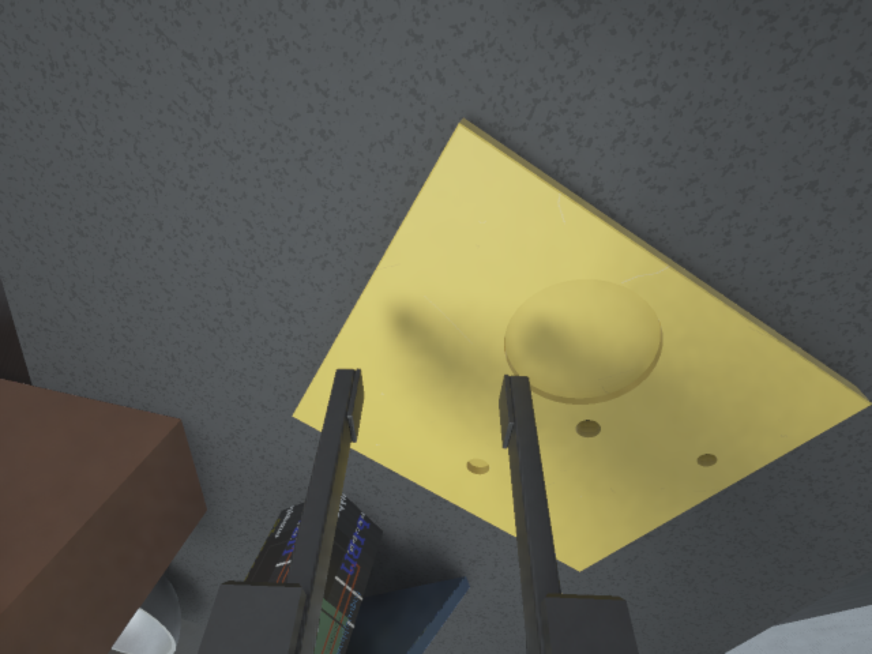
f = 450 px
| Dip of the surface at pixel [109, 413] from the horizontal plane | 90 degrees |
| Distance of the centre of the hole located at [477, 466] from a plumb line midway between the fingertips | 7.5cm |
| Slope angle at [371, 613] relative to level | 58 degrees |
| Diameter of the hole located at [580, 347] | 5.4cm |
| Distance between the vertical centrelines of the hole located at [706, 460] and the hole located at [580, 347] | 7.4cm |
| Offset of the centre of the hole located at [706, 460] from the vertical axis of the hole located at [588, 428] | 4.8cm |
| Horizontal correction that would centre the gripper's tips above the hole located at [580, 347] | 4.8cm |
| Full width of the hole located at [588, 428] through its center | 1.0cm |
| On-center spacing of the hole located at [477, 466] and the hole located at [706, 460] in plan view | 9.3cm |
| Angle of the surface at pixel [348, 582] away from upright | 0 degrees |
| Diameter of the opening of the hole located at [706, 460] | 0.7cm |
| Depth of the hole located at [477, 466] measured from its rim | 0.4cm |
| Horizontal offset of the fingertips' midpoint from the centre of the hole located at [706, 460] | 11.5cm |
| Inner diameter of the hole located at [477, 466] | 1.1cm |
